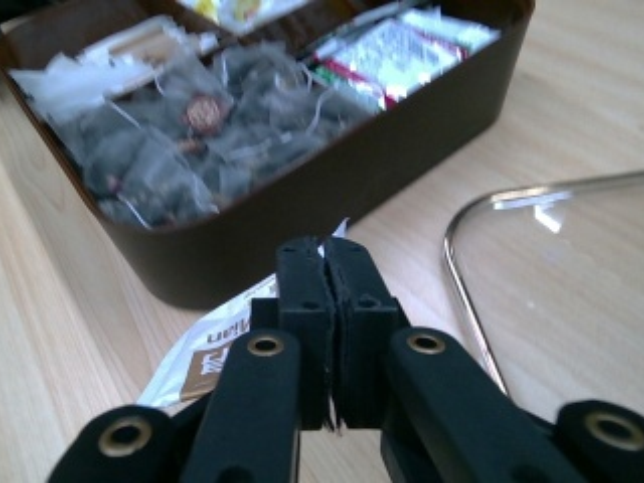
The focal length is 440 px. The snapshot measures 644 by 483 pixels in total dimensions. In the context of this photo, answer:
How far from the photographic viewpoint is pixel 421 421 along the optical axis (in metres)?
0.061

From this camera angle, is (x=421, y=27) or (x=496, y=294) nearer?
(x=496, y=294)

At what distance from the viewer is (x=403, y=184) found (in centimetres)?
24.1

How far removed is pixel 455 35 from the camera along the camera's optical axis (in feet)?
0.789

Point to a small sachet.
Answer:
[208, 353]

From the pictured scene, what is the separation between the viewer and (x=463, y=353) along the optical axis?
71mm

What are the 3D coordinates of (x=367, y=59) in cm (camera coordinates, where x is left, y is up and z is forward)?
(-2.4, 9.8, 23.8)

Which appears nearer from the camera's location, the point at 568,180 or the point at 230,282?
the point at 230,282

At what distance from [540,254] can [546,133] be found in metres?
0.090

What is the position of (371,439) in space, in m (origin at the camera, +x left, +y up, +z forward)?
(-0.018, -0.076, 0.169)

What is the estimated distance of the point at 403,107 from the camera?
19.6 cm

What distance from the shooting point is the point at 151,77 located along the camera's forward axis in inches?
9.35

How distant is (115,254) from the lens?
23.1cm

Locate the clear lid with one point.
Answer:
(580,302)

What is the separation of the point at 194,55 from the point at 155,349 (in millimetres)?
167

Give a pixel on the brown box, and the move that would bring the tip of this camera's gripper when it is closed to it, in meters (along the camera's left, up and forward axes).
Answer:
(339,190), offset (-0.009, 0.030, 0.089)

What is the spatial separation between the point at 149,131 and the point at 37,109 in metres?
0.082

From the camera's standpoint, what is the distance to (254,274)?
19.8 centimetres

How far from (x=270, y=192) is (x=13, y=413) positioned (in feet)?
0.496

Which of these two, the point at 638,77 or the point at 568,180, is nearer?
the point at 568,180
